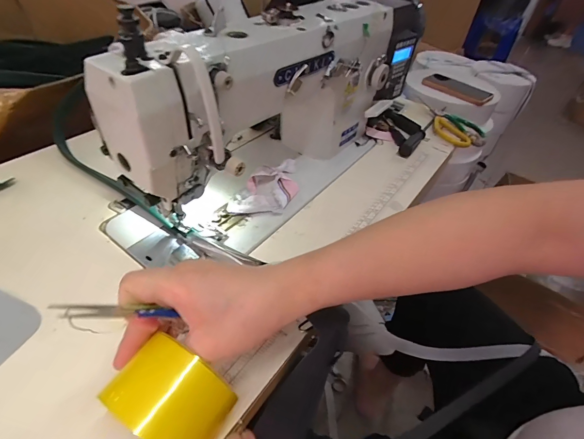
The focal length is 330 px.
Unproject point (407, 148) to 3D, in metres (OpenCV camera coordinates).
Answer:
(0.208, -0.128, 0.589)

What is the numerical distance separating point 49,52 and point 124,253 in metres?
0.817

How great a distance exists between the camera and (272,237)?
0.444 meters

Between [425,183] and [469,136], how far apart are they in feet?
0.669

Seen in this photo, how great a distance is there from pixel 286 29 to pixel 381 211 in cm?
27.9

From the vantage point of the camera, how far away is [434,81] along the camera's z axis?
86.9cm

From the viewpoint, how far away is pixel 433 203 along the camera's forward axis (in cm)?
30.2

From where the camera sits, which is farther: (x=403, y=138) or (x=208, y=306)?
(x=403, y=138)

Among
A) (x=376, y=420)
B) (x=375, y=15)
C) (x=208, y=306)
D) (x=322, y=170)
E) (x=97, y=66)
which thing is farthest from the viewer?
(x=376, y=420)

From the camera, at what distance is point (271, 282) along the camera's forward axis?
0.821 feet

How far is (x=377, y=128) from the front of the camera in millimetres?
669

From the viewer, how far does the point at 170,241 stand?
41.9cm

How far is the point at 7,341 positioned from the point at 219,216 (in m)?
0.254

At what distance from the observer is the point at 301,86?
0.408 metres

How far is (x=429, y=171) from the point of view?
578 mm

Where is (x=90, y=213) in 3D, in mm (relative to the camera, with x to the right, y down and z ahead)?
(-275, -8, 446)

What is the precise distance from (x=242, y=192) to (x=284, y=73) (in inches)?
7.32

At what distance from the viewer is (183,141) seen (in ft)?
1.032

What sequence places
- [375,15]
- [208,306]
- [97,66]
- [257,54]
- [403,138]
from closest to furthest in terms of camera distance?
[208,306] < [97,66] < [257,54] < [375,15] < [403,138]

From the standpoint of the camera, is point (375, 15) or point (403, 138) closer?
point (375, 15)

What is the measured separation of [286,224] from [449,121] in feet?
1.565

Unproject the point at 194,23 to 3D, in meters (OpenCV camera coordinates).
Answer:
(-0.365, -0.732, 1.219)

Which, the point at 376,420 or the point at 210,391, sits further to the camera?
the point at 376,420
